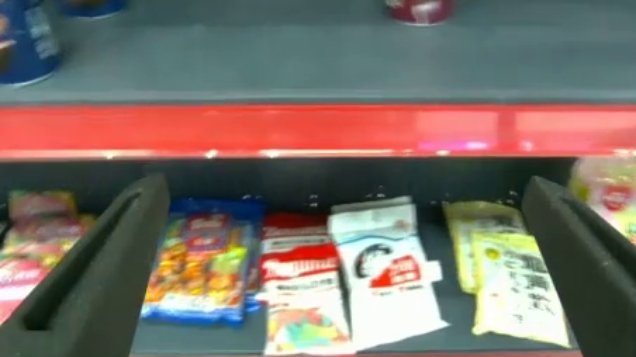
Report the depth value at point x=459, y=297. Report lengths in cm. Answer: 70.8 cm
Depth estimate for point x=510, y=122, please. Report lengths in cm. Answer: 36.4 cm
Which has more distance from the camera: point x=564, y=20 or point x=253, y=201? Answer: point x=253, y=201
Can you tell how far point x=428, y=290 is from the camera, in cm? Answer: 68.4 cm
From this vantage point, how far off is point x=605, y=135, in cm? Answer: 36.9 cm
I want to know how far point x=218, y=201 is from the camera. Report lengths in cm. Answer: 80.4 cm
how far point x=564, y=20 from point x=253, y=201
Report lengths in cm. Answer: 53.3 cm
